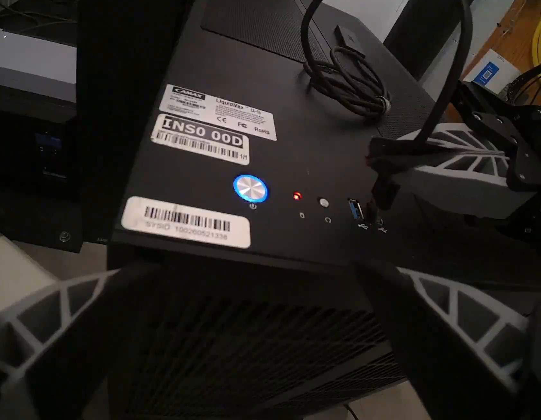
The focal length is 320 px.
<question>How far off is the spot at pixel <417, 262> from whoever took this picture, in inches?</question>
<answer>6.5 inches</answer>
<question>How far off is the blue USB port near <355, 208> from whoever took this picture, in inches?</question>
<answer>6.8 inches</answer>
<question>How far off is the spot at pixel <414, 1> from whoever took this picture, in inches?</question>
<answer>54.7 inches</answer>
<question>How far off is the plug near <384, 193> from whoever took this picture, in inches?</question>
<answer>6.2 inches</answer>
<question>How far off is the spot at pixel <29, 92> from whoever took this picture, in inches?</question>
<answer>23.8 inches</answer>
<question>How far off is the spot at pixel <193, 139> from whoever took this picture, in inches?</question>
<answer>6.2 inches</answer>
